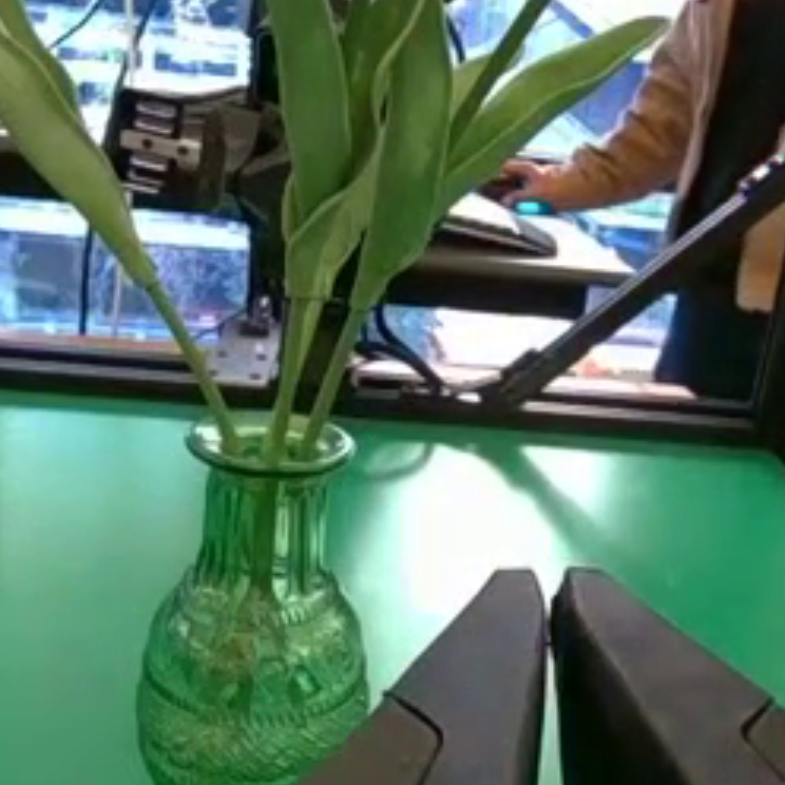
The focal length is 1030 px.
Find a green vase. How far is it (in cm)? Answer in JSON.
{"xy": [254, 644], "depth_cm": 31.1}
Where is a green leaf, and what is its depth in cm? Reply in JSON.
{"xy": [580, 68], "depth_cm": 27.5}
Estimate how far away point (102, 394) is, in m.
0.767
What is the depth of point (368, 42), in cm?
24.2
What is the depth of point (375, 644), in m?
0.484
